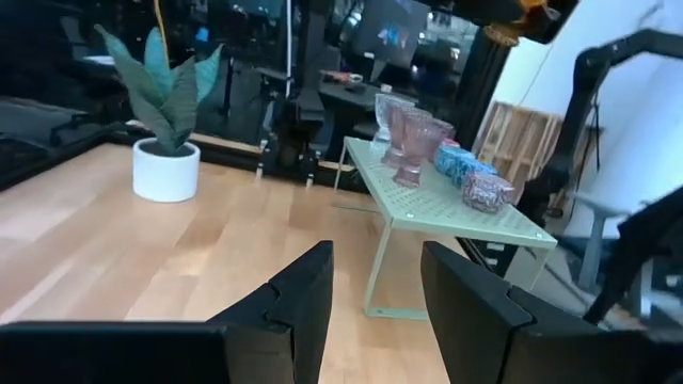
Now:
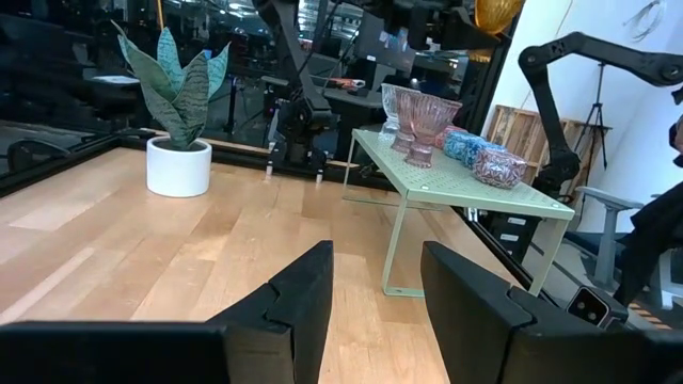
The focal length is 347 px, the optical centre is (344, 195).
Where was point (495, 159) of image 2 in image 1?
[483, 185]
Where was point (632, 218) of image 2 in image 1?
[618, 227]
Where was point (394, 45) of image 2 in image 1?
[392, 42]
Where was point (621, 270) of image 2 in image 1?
[605, 275]
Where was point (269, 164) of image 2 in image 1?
[259, 167]
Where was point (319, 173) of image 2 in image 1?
[309, 177]
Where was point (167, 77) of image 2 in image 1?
[154, 83]
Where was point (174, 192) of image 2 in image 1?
[160, 198]
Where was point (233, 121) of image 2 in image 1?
[229, 103]
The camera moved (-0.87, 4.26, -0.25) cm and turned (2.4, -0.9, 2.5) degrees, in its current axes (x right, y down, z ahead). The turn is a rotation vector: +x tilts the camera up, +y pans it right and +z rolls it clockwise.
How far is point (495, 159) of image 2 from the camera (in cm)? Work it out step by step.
In image 1: (483, 185)
Lens distortion: small
With the camera's turn undone = (483, 185) rotated by (-2.4, 0.9, -2.5) degrees = (489, 193)
Parallax in y = 193 - 159 = 34 px
Pixels from centre = 193 - 195 = -2 px
Depth = (focal length × move down - pixels from centre × move ahead) / parallax = (347 × 4.26 - (-2) × (-0.25)) / 34 = (1478.22 - 0.5) / 34 = 1477.72 / 34 = 43.5 cm
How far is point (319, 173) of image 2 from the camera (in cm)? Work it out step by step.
In image 1: (309, 177)
Lens distortion: small
With the camera's turn undone = (309, 177) rotated by (-2.4, 0.9, -2.5) degrees = (314, 193)
Parallax in y = 193 - 173 = 20 px
Pixels from centre = 193 - 195 = -2 px
Depth = (focal length × move down - pixels from centre × move ahead) / parallax = (347 × 4.26 - (-2) × (-0.25)) / 20 = (1478.22 - 0.5) / 20 = 1477.72 / 20 = 73.9 cm
